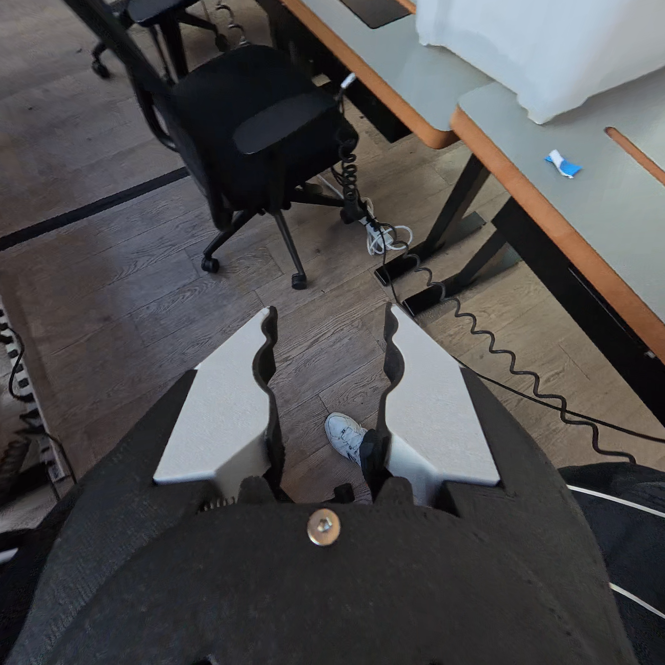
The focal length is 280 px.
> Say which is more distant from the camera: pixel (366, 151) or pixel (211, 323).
pixel (366, 151)
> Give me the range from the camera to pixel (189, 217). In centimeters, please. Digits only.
124.5
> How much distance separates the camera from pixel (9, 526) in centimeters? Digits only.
88.5
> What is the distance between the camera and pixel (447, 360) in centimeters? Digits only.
9.5
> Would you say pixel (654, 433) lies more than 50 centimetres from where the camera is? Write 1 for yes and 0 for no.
1
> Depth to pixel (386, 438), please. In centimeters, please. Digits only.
7.1
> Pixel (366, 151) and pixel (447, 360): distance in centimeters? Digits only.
157.4
